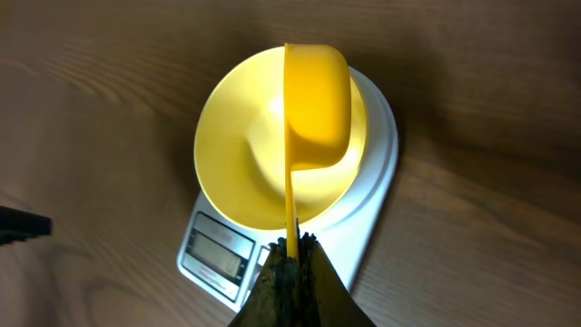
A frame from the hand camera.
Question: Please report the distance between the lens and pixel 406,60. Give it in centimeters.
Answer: 24.5 centimeters.

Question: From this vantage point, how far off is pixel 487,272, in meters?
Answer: 0.193 meters.

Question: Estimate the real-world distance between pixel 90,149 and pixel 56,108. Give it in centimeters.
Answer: 12.3 centimeters.

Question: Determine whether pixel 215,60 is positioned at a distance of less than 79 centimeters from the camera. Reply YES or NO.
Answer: YES.

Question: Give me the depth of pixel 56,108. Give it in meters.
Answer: 0.444 meters.

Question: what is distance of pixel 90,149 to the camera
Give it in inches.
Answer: 15.3 inches.

